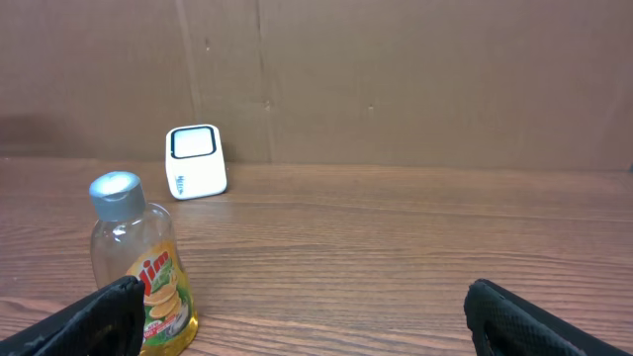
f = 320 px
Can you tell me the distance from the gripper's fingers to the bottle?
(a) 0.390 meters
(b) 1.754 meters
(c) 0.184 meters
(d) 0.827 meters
(c) 0.184 meters
